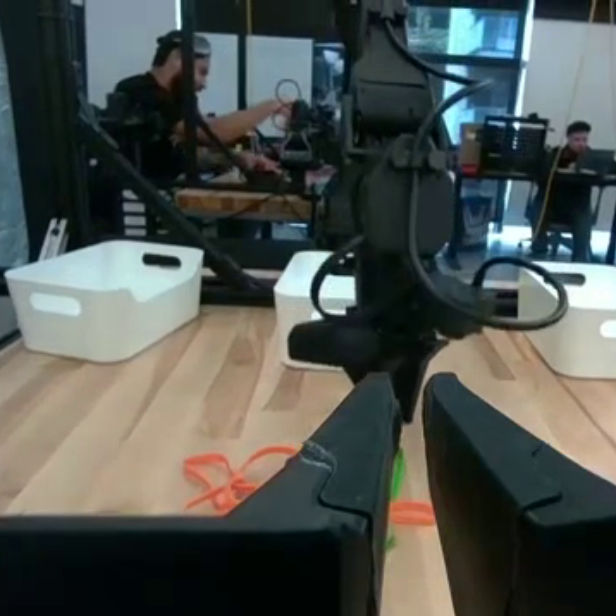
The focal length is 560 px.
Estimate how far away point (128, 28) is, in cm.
335.8
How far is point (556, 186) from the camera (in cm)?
352.0
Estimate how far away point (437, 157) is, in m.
0.349
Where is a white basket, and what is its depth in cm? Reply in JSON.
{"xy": [100, 301], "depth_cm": 54.7}
